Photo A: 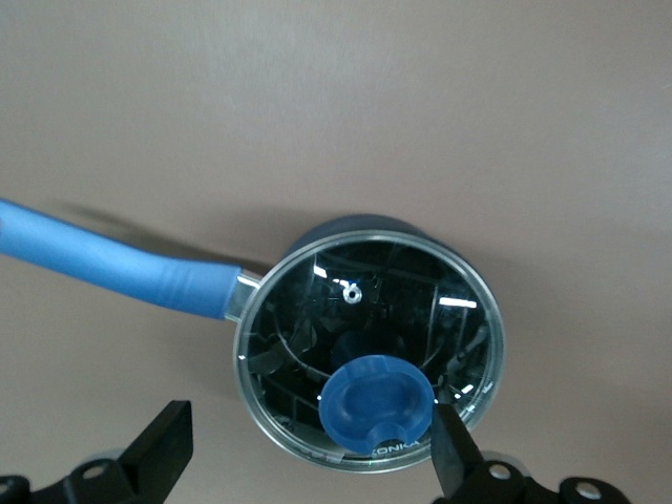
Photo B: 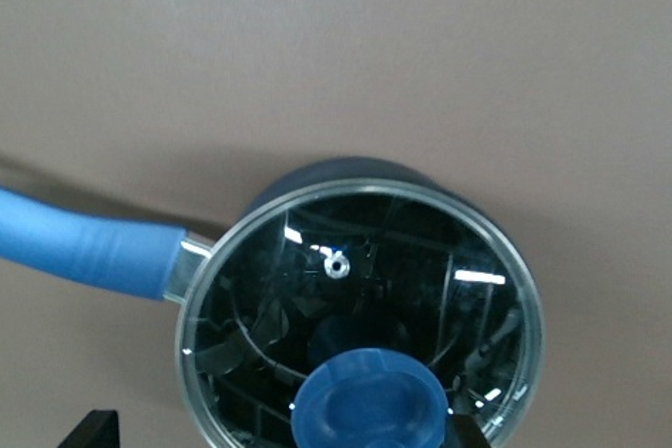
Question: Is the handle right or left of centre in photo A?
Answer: Left

